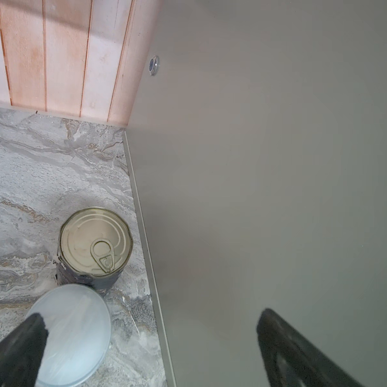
As the crow flies, the surface at (201, 112) to the dark tin at (95, 241) is 16.2 centimetres.
The distance between the lens and the dark tin at (95, 241) is 20.1 centimetres.
The real-world distance between the surface at (318, 346) and the surface at (260, 243) is approximately 5.9 centimetres.
The surface at (260, 243) is farther from the camera than the surface at (318, 346) by 3.4 centimetres.
The surface at (275, 109) sits 15.8 centimetres from the camera.
The surface at (296, 19) appears at a camera distance of 14.7 centimetres.
